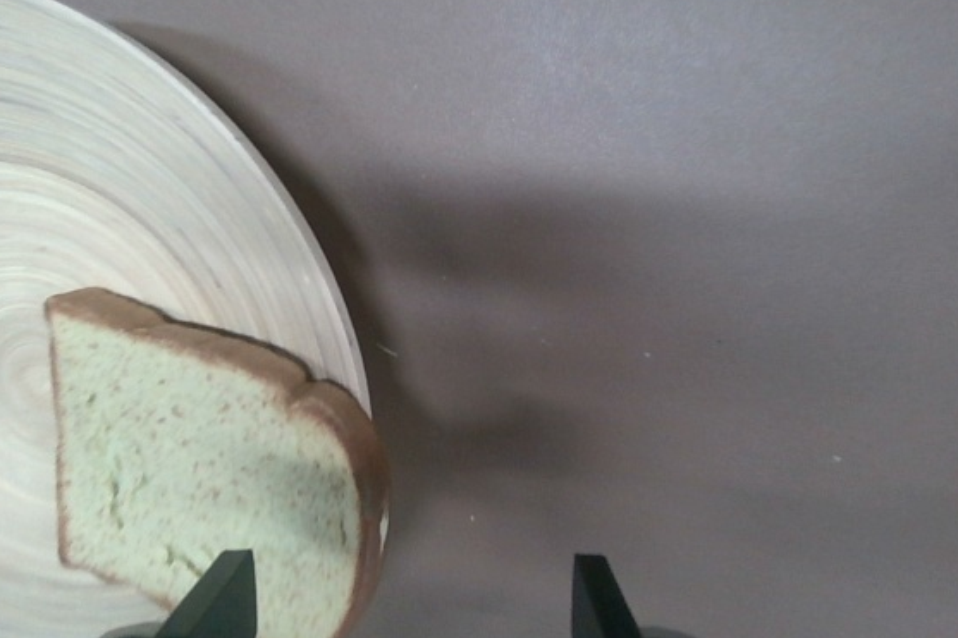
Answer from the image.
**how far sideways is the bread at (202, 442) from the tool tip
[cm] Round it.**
Something like 8 centimetres left.

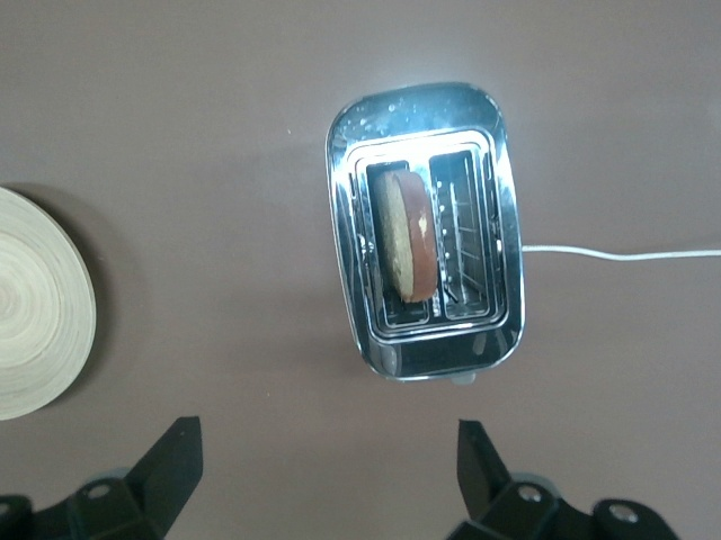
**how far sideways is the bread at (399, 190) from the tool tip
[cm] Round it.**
Something like 4 centimetres right.

